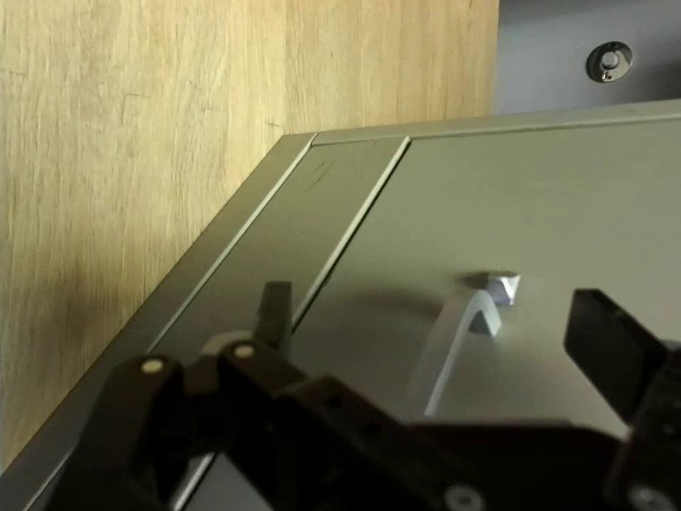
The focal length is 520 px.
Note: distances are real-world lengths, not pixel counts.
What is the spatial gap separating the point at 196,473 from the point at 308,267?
0.421ft

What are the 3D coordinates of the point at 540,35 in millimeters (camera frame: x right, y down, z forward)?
(412, -454, 1093)

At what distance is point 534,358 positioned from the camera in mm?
203

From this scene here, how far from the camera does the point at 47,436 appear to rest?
0.933 ft

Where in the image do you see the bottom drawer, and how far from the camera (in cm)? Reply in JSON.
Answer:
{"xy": [630, 205], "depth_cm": 23.7}

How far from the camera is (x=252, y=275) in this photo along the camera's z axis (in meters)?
0.318

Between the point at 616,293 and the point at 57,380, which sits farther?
the point at 57,380

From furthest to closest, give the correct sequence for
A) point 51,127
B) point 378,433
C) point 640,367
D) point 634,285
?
point 51,127 → point 634,285 → point 640,367 → point 378,433

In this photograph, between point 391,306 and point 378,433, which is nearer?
point 378,433

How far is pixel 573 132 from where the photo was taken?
0.289 m

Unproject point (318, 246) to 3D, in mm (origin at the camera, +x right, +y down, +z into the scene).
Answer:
(-13, -5, 309)

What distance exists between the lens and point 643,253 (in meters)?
0.217

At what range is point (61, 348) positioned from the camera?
0.298 meters

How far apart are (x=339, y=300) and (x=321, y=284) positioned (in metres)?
0.023

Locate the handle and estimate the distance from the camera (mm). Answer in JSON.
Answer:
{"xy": [447, 348], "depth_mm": 189}

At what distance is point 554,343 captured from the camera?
0.669 ft

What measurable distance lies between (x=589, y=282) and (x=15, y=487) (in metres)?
0.296

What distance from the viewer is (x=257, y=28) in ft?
1.311

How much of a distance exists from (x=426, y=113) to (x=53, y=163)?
0.433 meters
